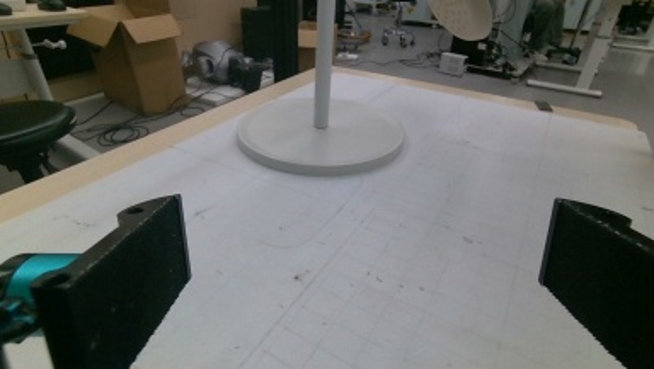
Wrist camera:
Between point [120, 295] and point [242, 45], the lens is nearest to point [120, 295].
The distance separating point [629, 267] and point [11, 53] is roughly 221.4 cm.
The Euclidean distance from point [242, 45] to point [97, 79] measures 110.4 cm.
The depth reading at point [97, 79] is 232.1 cm.
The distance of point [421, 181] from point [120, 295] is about 35.6 cm.
